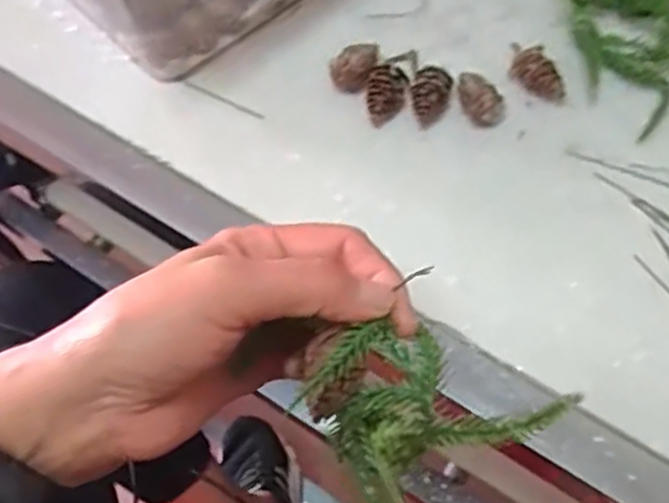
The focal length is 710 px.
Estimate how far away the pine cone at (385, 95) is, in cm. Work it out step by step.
Edge pixels: (392, 64), (377, 127)
Actual size: about 3.8 cm
Size in the image = sqrt((392 - 377)^2 + (127 - 64)^2) = 65 px
Distance from the camera = focal length * actual size / size in the image = 710 * 3.8 / 65 = 41.5 cm
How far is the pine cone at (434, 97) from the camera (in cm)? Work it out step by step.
Edge pixels: (437, 66), (422, 128)
Actual size: about 3.7 cm
Size in the image = sqrt((437 - 422)^2 + (128 - 66)^2) = 64 px
Distance from the camera = focal length * actual size / size in the image = 710 * 3.7 / 64 = 41.0 cm
